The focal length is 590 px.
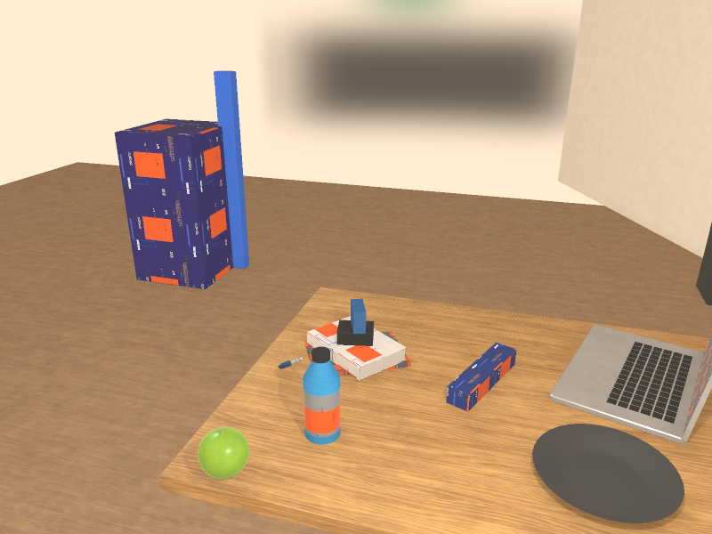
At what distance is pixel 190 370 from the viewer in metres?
2.67

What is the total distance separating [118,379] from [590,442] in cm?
217.0

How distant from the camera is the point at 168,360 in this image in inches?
108.00

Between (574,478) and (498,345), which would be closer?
(574,478)

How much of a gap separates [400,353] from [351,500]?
37.8cm

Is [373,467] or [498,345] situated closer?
[373,467]

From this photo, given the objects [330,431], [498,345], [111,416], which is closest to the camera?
[330,431]

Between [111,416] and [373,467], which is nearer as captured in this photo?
[373,467]

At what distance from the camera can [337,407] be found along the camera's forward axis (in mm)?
975

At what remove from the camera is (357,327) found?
1.18 metres

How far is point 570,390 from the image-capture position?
111.2cm

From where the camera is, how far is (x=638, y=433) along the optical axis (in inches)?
39.93

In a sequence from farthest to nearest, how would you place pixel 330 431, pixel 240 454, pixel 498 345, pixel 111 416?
pixel 111 416 → pixel 498 345 → pixel 330 431 → pixel 240 454

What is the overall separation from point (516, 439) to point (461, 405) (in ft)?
0.38

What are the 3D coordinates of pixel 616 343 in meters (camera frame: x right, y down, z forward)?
(0.559, 0.163, 1.274)

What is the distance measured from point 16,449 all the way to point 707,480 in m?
2.22

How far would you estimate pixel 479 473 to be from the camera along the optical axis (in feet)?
3.04

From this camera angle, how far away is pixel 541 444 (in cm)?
95.5

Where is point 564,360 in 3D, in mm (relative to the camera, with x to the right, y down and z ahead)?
(434, 193, 1233)

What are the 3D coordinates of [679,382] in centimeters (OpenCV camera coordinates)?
(62.0, 22.1, 113.6)

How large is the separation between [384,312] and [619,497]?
679mm

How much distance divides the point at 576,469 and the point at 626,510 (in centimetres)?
9.5

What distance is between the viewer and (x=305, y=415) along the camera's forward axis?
981mm
